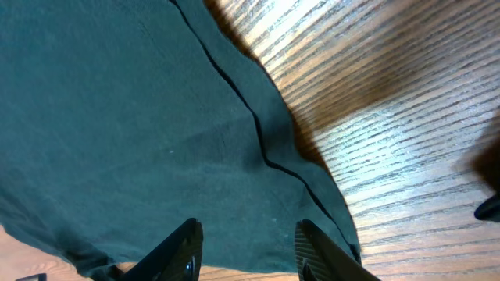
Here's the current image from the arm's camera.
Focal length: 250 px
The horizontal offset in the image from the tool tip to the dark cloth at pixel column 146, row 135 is 6.4cm left.
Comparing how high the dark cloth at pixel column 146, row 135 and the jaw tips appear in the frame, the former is higher.
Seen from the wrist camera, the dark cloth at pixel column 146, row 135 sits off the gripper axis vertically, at 0.8cm up.
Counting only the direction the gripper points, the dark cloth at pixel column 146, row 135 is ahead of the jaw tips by 7.3cm.
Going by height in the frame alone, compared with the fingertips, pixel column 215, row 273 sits lower.
